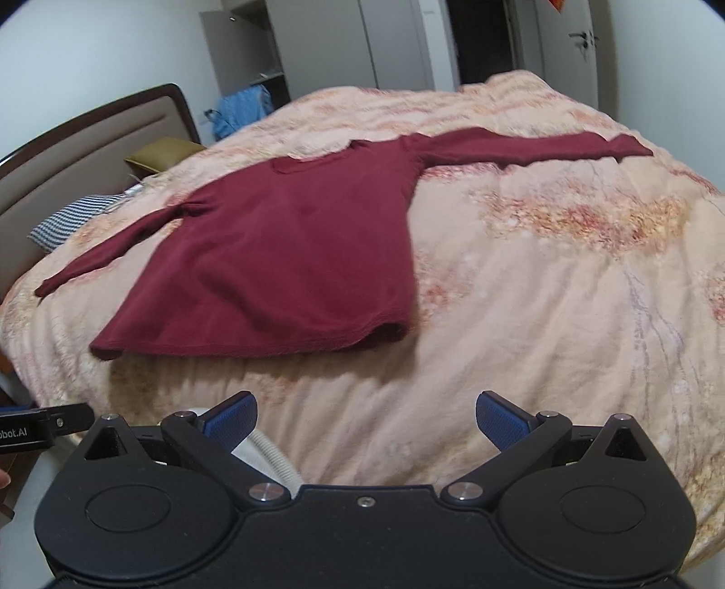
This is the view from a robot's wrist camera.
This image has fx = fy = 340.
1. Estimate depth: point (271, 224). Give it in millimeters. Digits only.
359
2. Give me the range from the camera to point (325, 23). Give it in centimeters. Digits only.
208.4
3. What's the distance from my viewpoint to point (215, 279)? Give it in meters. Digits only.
0.312
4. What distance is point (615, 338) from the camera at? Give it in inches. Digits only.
7.4
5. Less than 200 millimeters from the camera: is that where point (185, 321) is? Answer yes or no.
no
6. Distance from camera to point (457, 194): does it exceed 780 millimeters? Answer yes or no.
no
